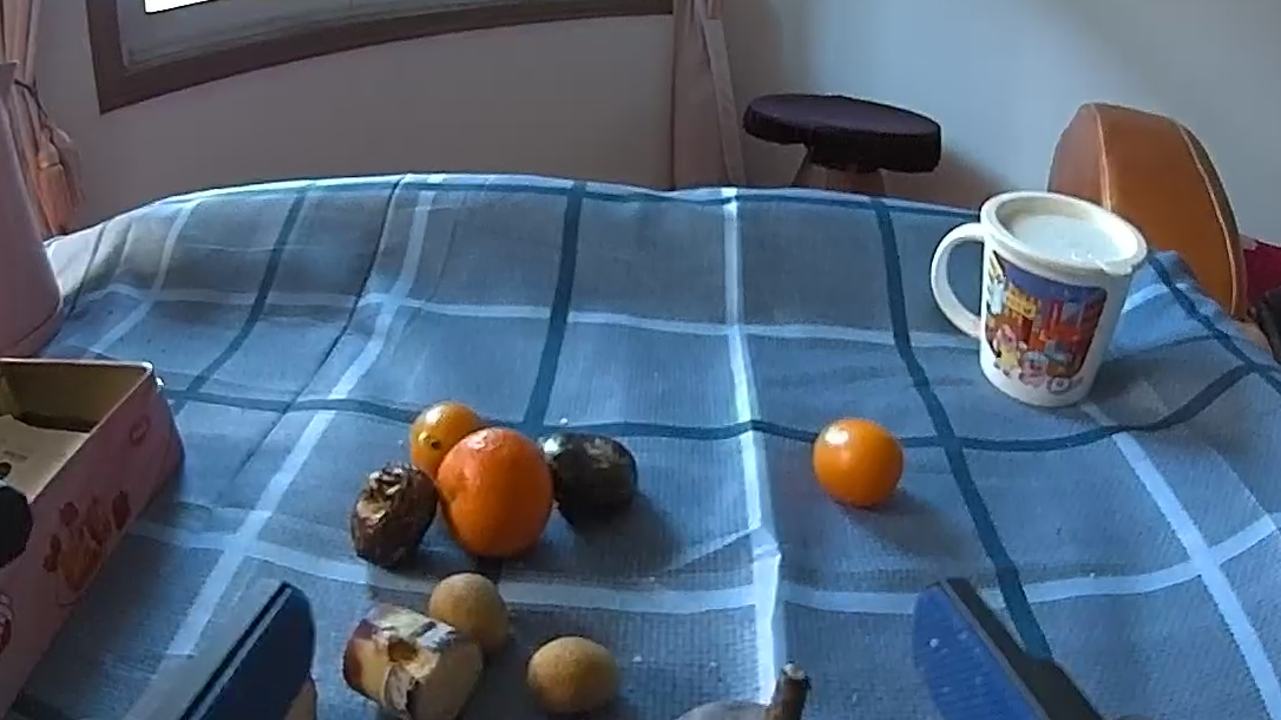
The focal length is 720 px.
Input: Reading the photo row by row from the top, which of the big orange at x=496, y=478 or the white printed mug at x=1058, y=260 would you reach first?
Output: The white printed mug
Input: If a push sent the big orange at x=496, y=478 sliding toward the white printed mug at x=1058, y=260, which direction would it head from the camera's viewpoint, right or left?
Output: Right
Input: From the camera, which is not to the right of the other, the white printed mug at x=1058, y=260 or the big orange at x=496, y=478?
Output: The big orange
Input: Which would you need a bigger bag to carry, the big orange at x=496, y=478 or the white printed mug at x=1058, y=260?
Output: The white printed mug
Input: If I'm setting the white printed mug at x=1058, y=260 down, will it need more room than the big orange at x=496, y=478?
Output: Yes
